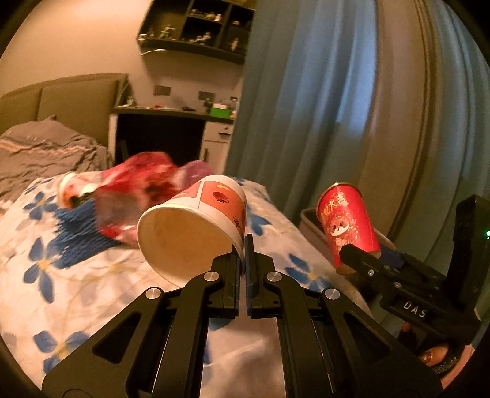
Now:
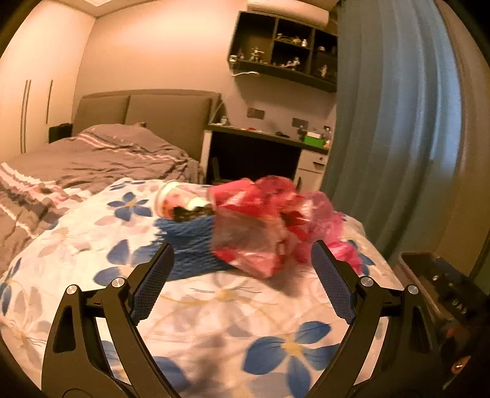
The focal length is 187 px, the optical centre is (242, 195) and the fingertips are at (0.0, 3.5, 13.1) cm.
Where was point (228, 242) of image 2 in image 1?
[110, 220]
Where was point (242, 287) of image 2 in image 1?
[130, 258]
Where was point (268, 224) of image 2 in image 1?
[138, 198]
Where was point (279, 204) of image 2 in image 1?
[152, 177]
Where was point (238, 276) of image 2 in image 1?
[126, 250]
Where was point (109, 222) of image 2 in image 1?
[26, 224]
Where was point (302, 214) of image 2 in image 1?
[172, 184]
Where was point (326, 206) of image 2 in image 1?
[207, 173]
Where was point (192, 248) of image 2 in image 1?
[84, 230]
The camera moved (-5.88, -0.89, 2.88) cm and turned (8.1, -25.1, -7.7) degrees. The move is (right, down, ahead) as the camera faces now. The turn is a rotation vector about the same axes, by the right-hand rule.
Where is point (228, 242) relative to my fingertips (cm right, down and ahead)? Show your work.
In image 1: (110, 220)
Lens distortion: too large to triangulate
Depth ~ 20.6 cm
Right of the camera ~ -1.6 cm
Down from the camera ~ 5.4 cm
From the fingertips = (right, down, depth) - fingertips = (-1.6, 5.4, 20.6) - (0.0, 3.5, 13.1) = (-1.6, 1.9, 7.5) cm
Between the fingers? no
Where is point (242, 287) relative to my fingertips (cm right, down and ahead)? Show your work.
In image 1: (130, 258)
Lens distortion: too large to triangulate
Depth ~ 19.3 cm
Right of the camera ~ 0.0 cm
Down from the camera ~ 10.4 cm
From the fingertips = (right, down, depth) - fingertips = (0.0, 10.4, 19.3) - (0.0, 3.5, 13.1) = (0.0, 6.9, 6.2) cm
Between the fingers? no
